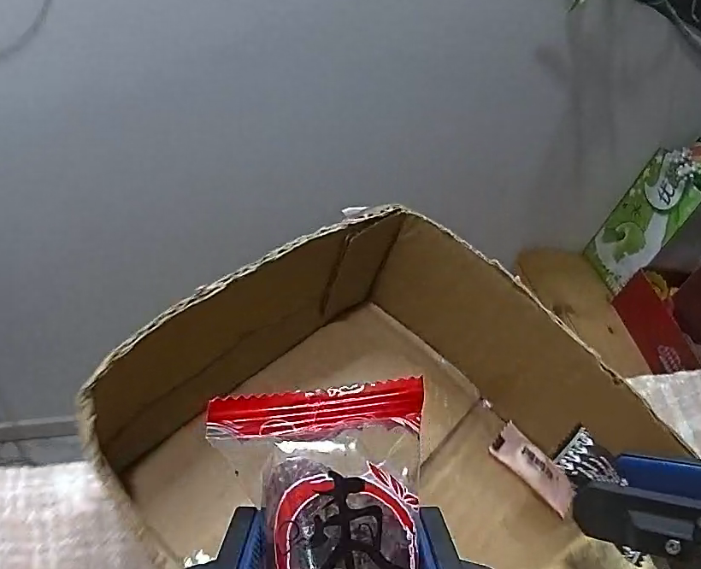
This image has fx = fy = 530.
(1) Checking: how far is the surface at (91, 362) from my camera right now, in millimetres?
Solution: The camera is 693 millimetres from the surface at (91, 362).
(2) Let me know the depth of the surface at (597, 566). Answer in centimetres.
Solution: 15.9 centimetres.
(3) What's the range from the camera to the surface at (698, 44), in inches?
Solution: Its depth is about 21.5 inches.
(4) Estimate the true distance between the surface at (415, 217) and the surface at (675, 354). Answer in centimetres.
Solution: Somewhere around 63.0 centimetres.
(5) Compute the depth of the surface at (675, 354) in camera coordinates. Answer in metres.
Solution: It's 0.658 metres away.
